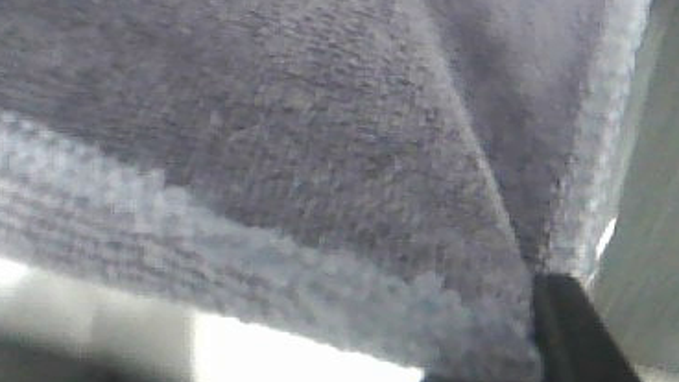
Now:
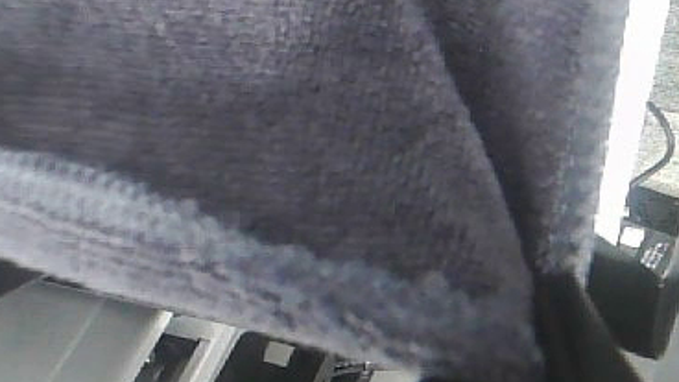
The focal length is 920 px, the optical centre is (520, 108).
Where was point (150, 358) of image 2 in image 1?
out of view
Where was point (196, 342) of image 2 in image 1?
out of view
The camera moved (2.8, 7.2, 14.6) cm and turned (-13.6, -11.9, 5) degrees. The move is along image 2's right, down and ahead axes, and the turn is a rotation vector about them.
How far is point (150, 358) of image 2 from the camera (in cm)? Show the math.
Match in image 1: out of view, so can't triangulate
Depth: about 36.7 cm
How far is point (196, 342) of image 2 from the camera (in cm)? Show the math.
Match in image 1: out of view, so can't triangulate
Depth: about 37.7 cm
